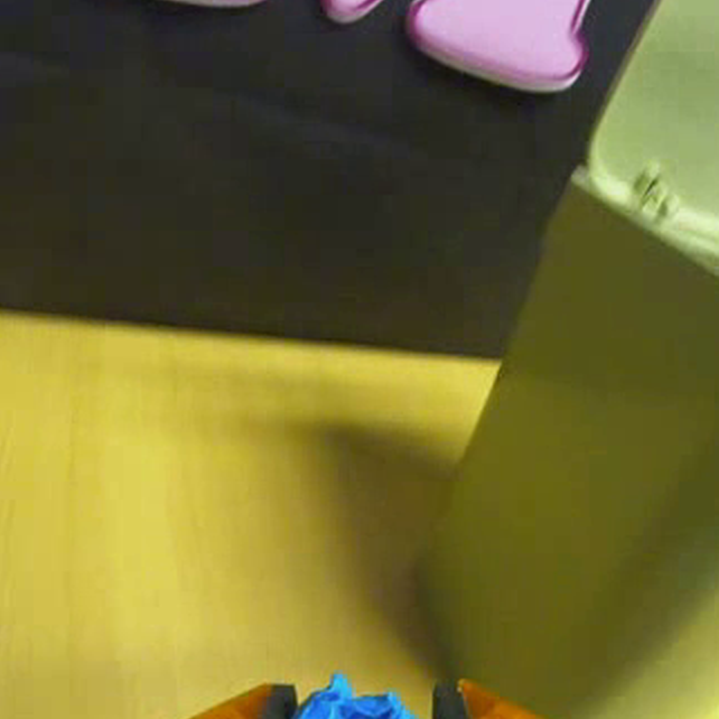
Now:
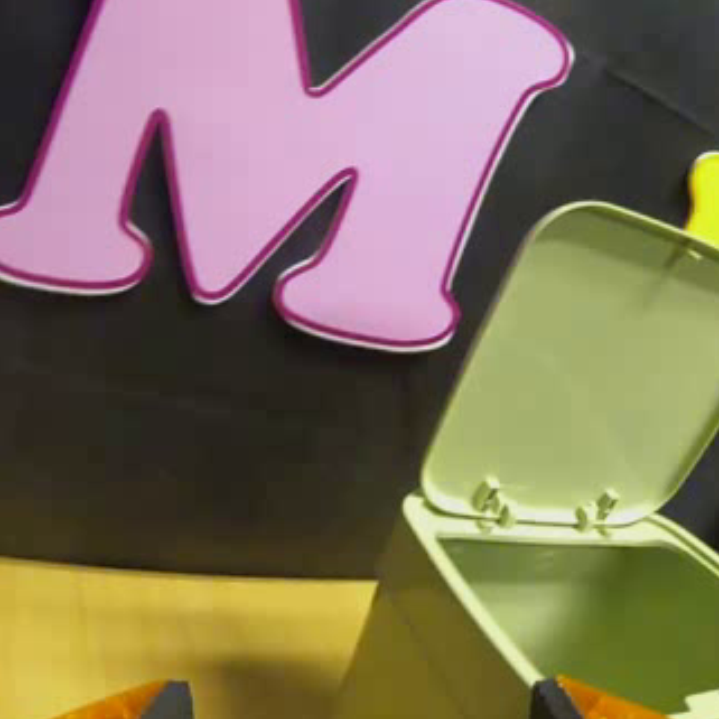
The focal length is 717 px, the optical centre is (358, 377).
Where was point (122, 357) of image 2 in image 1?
[248, 77]
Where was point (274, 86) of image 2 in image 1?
out of view
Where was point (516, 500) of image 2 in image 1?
[676, 195]
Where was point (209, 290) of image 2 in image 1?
[345, 5]
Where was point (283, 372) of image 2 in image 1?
[413, 101]
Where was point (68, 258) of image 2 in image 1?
out of view
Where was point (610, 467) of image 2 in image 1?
out of view
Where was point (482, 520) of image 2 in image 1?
[642, 213]
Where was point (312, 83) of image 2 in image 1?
out of view
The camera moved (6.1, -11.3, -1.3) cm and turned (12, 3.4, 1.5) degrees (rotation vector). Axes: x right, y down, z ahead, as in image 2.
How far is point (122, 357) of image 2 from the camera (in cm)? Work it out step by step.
In image 1: (248, 77)
Lens distortion: too large to triangulate
Estimated depth ≈ 48.9 cm
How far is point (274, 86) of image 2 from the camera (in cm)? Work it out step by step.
In image 1: out of view, so can't triangulate
Estimated depth ≈ 42.7 cm
